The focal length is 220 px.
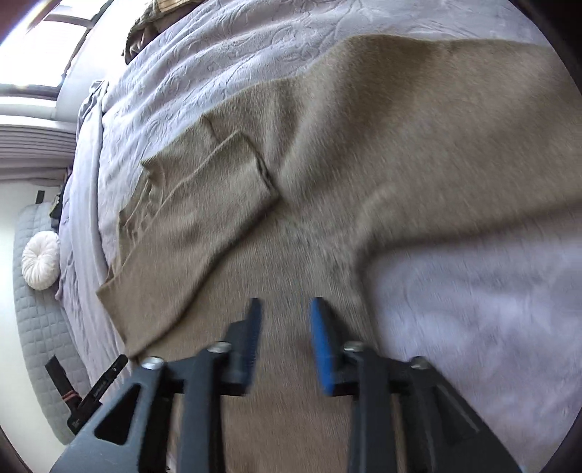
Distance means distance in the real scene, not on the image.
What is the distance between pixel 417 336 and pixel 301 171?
109mm

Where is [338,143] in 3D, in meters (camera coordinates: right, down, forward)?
(0.030, -0.059, 0.114)

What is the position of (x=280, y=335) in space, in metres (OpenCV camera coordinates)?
(-0.002, 0.052, 0.132)

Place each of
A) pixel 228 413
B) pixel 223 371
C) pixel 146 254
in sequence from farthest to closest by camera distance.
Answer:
1. pixel 146 254
2. pixel 228 413
3. pixel 223 371

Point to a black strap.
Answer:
[60, 382]

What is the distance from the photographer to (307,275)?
0.400 ft

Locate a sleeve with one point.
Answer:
[196,203]

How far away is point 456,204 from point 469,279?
3.7 centimetres

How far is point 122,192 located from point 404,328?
15.15 inches

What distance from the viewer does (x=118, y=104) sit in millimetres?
356

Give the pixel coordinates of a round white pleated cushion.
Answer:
[40,260]

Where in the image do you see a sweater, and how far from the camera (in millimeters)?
(381, 152), 104 millimeters

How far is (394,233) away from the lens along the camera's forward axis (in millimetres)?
102

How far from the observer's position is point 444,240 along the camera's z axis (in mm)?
89

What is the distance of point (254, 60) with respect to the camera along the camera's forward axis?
0.482 ft

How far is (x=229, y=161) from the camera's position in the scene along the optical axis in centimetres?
15.4

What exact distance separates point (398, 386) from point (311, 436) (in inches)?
3.87

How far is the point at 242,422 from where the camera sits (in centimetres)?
15.0

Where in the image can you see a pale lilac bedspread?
(255,47)

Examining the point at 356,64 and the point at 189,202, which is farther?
the point at 189,202

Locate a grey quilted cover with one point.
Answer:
(40, 327)

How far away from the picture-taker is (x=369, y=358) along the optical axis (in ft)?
0.230
